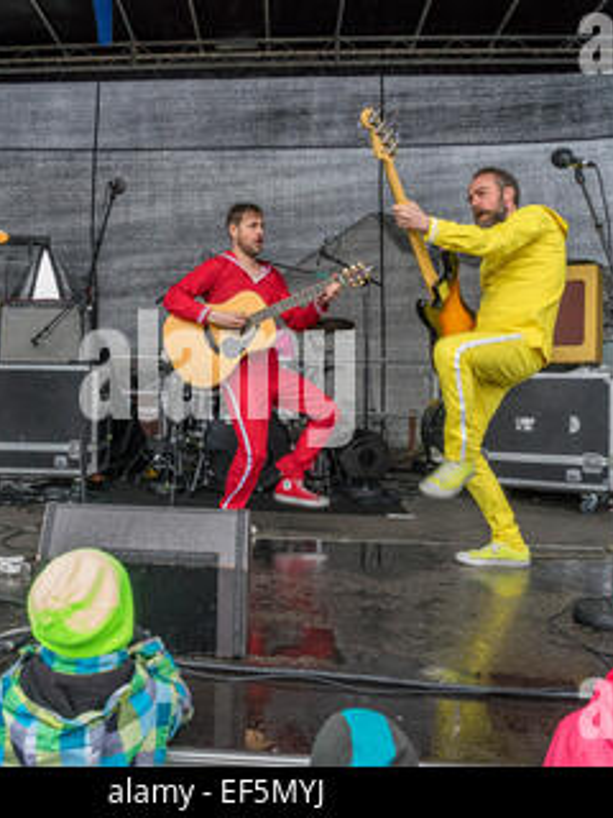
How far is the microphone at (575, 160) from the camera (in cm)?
392.8
